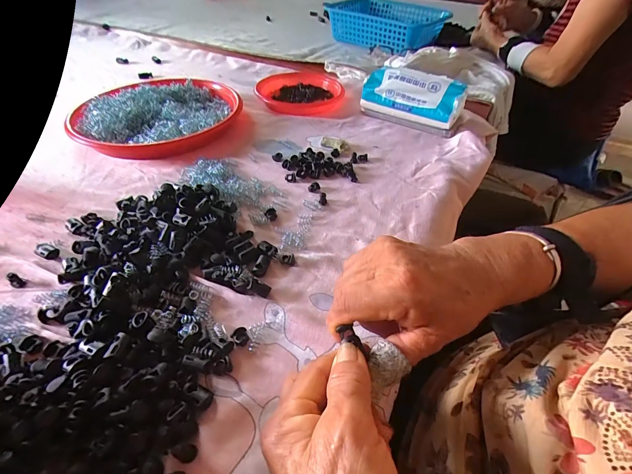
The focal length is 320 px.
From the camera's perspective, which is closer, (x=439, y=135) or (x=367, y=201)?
(x=367, y=201)

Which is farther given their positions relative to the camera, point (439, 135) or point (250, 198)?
point (439, 135)

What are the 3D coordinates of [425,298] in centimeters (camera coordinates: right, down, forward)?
(6.5, 3.7, 18.9)

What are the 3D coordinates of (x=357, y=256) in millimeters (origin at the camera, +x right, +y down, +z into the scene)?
(33, 16, 253)

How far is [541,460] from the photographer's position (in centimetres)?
16.2

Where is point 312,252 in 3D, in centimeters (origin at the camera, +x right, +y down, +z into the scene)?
(-0.3, 1.6, 32.7)

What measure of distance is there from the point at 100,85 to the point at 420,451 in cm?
81.4

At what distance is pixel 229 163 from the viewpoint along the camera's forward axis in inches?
17.41

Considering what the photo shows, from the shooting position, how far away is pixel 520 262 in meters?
0.23

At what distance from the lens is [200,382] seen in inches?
9.04

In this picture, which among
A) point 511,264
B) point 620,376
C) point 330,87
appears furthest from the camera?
point 330,87

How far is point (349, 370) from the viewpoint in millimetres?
179

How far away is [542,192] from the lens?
923 millimetres

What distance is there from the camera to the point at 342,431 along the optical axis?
0.14m

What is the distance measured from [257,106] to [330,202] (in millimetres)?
309

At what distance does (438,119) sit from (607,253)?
1.158 feet

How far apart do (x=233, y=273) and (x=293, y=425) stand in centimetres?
16.0

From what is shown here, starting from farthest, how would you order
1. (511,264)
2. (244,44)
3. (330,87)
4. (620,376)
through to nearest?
(244,44), (330,87), (511,264), (620,376)

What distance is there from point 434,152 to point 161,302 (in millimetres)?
425

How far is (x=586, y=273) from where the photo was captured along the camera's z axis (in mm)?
240

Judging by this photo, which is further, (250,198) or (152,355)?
(250,198)

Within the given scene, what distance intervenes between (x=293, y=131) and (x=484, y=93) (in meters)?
0.46

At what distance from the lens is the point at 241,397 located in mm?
225
